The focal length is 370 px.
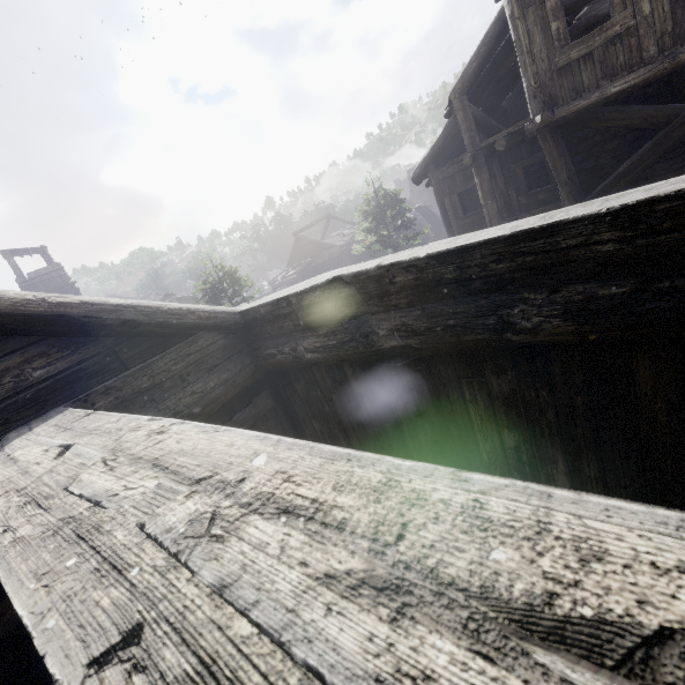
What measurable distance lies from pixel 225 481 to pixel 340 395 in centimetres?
312

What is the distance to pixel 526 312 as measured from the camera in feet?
7.50

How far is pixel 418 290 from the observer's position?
8.97ft

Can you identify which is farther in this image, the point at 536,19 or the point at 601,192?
the point at 601,192

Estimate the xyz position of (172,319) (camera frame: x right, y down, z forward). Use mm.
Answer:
(-1661, -228, 3683)

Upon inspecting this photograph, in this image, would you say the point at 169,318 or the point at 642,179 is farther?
the point at 642,179

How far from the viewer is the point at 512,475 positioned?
329 centimetres

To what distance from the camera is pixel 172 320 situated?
369 cm

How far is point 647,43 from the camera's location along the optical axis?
6627mm

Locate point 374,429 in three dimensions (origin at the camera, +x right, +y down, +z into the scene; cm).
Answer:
(36, 95, 406)

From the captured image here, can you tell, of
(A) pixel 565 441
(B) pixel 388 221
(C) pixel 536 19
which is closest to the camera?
(A) pixel 565 441

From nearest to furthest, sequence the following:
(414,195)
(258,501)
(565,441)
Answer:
(258,501) → (565,441) → (414,195)

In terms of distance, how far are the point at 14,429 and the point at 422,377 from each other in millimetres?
3191

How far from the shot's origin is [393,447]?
13.3ft

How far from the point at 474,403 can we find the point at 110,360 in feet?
10.7

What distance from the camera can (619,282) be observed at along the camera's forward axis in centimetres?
196

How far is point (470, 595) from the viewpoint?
1.66ft

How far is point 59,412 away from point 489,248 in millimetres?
3038

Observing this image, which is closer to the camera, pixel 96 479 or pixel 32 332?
pixel 96 479

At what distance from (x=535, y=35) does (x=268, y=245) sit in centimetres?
5691

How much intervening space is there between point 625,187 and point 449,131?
6358 mm

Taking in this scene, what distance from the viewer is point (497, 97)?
45.1 feet

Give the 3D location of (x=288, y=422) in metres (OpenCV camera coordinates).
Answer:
(-0.72, 1.06, 4.96)
